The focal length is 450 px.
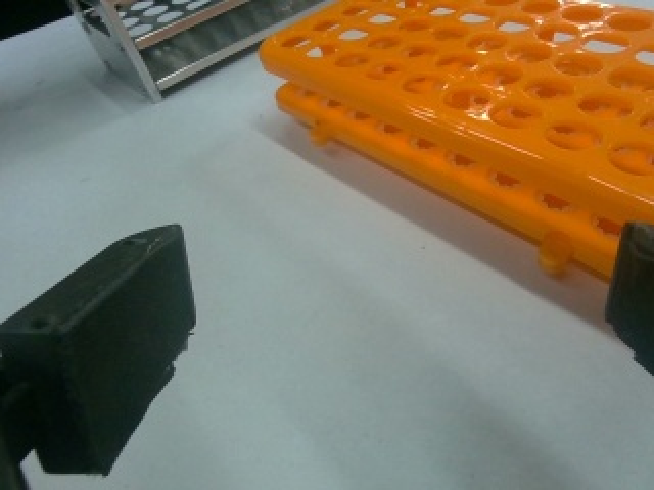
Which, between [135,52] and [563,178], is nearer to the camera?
[563,178]

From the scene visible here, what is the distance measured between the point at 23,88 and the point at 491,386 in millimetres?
437

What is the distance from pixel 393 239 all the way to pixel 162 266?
131mm

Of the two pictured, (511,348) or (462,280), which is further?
(462,280)

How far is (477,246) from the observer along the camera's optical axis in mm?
184

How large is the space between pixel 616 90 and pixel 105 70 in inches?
15.27

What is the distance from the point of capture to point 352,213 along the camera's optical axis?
21.4 centimetres

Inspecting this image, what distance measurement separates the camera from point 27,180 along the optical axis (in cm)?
29.2

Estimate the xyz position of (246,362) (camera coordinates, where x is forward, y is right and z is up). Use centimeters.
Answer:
(17.1, -3.0, -4.4)

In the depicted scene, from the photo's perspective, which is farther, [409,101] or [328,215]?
[328,215]

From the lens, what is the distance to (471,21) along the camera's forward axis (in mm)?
224

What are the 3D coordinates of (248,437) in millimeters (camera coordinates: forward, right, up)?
(151, -26, -64)

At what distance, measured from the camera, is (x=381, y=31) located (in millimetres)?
229

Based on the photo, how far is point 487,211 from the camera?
0.583ft

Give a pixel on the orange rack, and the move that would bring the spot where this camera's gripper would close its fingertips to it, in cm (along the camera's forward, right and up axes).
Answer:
(591, 113), offset (4.8, 8.1, 5.7)

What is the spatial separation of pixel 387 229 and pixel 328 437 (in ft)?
0.308

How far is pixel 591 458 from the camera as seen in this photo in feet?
0.402

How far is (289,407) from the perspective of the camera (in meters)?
0.155
